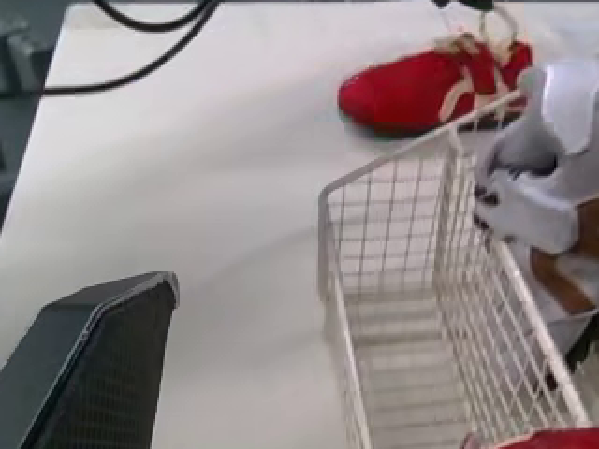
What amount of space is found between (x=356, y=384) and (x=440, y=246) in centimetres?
14.1

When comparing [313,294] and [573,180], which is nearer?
[573,180]

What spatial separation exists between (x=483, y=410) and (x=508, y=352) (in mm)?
76

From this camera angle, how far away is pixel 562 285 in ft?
0.92

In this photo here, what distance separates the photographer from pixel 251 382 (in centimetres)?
39.7

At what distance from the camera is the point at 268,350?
414 mm

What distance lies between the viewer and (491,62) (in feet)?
1.87

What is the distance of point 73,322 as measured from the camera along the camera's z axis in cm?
7.9

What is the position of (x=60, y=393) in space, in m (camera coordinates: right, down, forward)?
(-0.022, 0.016, 0.069)

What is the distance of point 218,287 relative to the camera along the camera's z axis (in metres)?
0.46

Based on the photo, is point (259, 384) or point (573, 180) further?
point (259, 384)

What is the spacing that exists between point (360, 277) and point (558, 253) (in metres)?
0.20

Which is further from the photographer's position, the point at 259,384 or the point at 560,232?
the point at 259,384

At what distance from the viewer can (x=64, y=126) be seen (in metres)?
0.60

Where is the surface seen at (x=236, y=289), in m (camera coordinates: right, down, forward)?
(-0.038, 0.040, 0.453)

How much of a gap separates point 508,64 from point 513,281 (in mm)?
352

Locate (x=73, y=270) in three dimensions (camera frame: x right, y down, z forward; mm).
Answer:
(-141, 30, 475)

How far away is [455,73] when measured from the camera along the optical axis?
0.57 metres

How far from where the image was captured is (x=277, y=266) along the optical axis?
0.47m

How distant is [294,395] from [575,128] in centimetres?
21.6

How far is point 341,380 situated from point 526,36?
45.7cm
